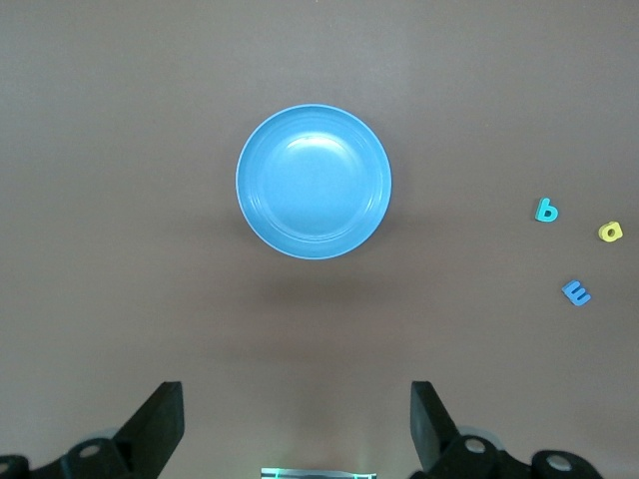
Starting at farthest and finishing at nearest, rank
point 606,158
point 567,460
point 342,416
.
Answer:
point 342,416 > point 606,158 > point 567,460

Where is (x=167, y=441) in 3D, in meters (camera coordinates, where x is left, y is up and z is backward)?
(0.055, -0.070, -0.135)

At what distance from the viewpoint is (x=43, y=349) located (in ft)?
1.934

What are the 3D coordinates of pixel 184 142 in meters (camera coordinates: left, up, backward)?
(0.181, 0.133, -0.504)

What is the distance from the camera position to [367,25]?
46.3cm

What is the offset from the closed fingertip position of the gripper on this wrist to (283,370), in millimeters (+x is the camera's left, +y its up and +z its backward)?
(50, -132, -428)

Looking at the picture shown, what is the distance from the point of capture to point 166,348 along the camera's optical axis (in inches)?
23.03

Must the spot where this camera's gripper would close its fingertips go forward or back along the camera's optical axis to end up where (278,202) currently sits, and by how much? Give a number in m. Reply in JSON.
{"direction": "forward", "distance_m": 0.352}

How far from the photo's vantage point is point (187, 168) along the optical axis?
20.18 inches

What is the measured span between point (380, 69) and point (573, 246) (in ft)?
1.173

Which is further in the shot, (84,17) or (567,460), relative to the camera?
(84,17)

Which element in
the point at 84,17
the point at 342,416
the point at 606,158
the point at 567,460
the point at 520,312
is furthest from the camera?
the point at 342,416

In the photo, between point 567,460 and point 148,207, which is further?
point 148,207

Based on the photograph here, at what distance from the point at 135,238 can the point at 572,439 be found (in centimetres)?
74.4

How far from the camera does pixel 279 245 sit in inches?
20.32

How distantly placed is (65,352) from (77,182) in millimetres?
269

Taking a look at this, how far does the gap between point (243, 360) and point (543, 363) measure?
17.96 inches

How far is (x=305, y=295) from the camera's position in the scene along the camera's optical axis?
0.558m

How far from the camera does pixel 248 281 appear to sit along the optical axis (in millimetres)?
554

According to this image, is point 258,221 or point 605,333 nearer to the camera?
point 258,221

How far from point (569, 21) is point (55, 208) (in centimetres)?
70.2

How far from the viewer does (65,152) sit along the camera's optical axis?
1.671 feet

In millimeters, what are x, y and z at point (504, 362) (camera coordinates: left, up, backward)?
(-276, -180, -582)

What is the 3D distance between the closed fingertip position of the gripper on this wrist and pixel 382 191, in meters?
0.369

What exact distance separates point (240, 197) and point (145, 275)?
7.59 inches

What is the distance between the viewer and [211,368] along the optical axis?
593 millimetres

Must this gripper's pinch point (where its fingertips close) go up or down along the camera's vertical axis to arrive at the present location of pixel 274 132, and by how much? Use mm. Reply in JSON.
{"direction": "up", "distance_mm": 203}
